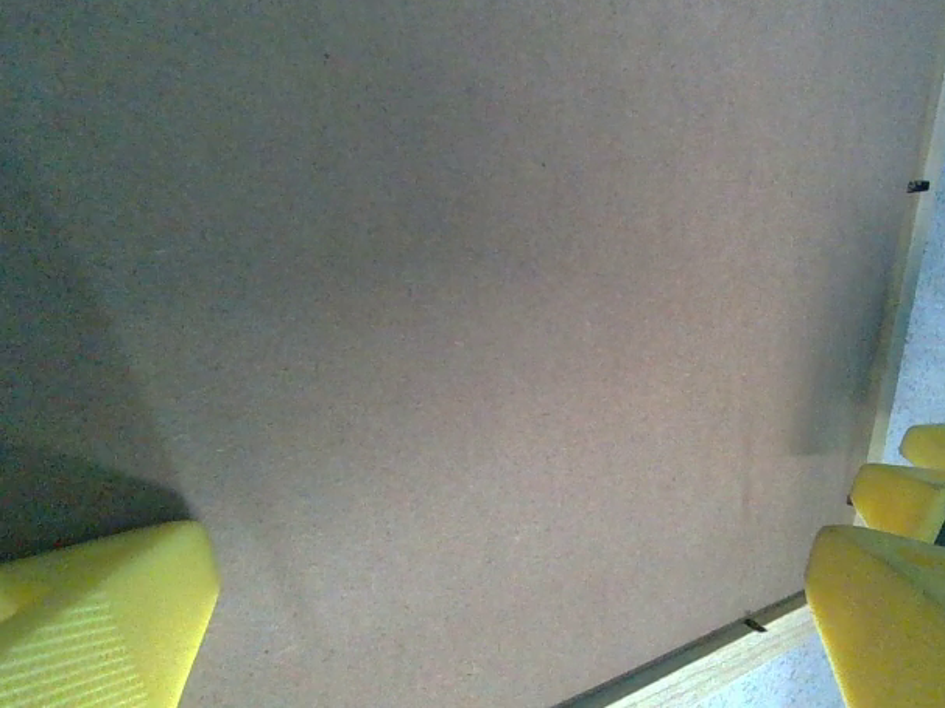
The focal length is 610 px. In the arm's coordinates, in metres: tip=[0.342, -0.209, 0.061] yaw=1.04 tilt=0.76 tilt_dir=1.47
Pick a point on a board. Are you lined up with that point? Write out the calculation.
Board: at (467, 304)
Going straight down, the gripper lands at: (372, 471)
Offset right in the picture ≈ 0.018 m
Offset up in the picture ≈ 0.034 m
Picture right, in the arm's axes = (cos(yaw), sin(yaw)) = (cos(1.04), sin(1.04)) = (0.506, 0.862)
Picture up, in the arm's axes = (-sin(yaw), cos(yaw)) = (-0.862, 0.506)
Move = offset right × picture right + offset up × picture up = 0.018 × (0.506, 0.862) + 0.034 × (-0.862, 0.506) = (-0.020, 0.033) m
New position = tip + move = (0.342, -0.209) + (-0.020, 0.033) = (0.322, -0.176) m
Distance to move = √((-0.020)² + 0.033²) = 0.039 m
Lined up (within 0.02 m)? 0.039 ≥ 0.02, so no
